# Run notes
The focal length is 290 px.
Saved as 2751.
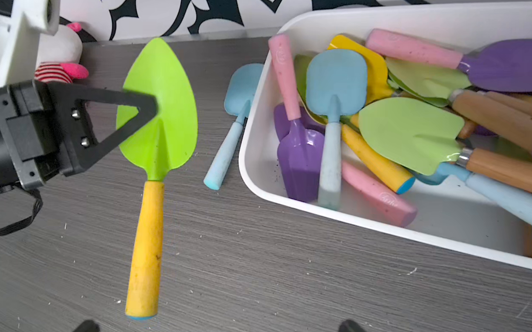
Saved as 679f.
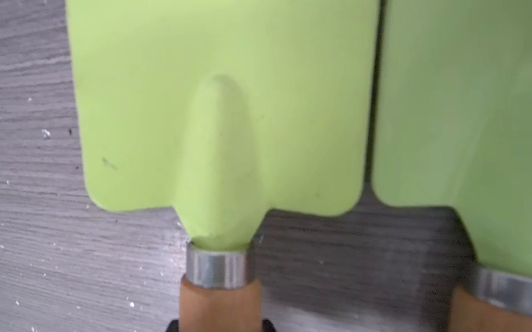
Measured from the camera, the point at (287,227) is 0.101m away.
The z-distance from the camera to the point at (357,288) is 0.101m.
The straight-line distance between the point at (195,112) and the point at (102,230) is 0.081m.
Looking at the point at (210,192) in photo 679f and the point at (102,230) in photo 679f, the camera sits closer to the point at (210,192) in photo 679f.
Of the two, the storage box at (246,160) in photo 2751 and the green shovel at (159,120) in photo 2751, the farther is the storage box.
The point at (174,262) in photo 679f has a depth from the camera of 0.114m.
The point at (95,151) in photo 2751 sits 0.206m from the camera.
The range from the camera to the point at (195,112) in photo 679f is 0.075m.
